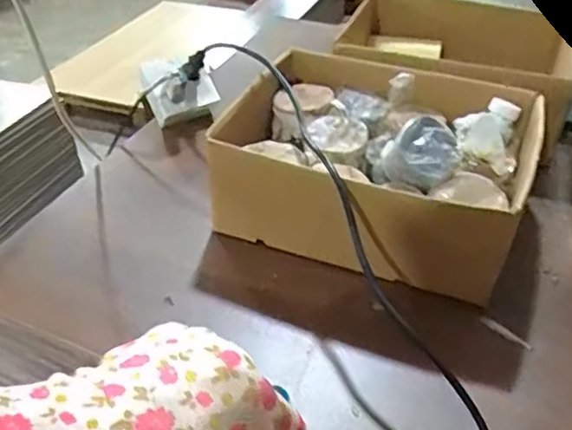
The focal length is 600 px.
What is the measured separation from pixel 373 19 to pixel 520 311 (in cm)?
52.4

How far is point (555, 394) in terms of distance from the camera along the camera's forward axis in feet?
1.702

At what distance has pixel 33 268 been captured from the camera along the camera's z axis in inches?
25.81

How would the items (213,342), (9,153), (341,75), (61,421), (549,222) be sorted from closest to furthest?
1. (61,421)
2. (213,342)
3. (549,222)
4. (341,75)
5. (9,153)

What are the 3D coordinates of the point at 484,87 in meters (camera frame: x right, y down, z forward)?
(0.233, -0.149, 0.698)

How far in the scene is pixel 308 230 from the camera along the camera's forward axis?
25.31 inches

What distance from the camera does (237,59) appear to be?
0.967m

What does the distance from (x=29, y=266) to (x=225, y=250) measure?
21.7 cm

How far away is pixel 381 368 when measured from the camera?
547 mm

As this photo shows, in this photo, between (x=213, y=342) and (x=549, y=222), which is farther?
(x=549, y=222)

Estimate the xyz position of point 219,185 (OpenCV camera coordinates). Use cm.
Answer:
(-7.0, -3.1, 62.8)

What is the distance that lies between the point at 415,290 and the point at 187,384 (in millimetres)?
397

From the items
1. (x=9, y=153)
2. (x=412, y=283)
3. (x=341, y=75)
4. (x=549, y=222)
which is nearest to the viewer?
(x=412, y=283)

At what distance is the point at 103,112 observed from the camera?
2239mm

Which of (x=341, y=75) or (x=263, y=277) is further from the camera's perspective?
(x=341, y=75)

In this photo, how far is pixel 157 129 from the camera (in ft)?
2.651

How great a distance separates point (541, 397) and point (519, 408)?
27 mm

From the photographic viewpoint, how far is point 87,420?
0.230 meters

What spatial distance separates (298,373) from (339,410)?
0.158ft

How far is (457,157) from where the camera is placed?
0.597 meters

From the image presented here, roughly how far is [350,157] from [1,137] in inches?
36.49

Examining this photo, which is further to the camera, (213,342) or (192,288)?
(192,288)

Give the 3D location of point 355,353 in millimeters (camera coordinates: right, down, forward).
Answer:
(65, 129, 555)
